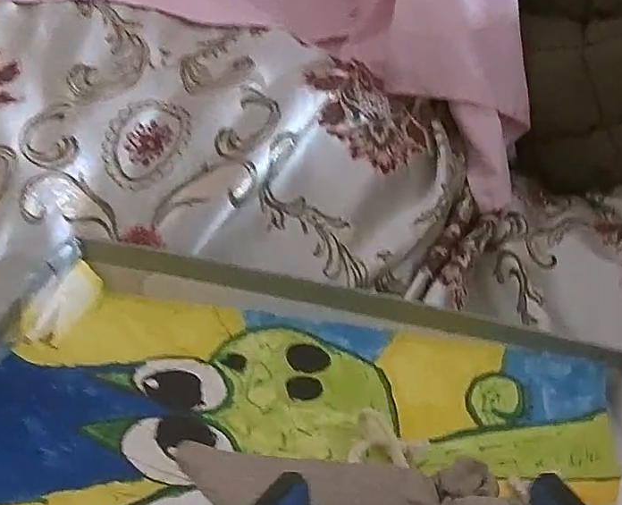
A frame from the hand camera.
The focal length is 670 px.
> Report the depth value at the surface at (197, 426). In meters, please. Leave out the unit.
0.321
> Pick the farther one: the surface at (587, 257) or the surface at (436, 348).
surface at (587, 257)
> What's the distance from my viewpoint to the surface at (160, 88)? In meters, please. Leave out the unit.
0.500
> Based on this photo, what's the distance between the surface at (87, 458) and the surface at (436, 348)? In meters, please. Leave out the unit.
0.207
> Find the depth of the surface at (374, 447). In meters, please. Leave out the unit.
0.325
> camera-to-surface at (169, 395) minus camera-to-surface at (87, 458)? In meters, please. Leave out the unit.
0.046
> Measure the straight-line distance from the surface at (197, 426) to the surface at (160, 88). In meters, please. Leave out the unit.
0.284
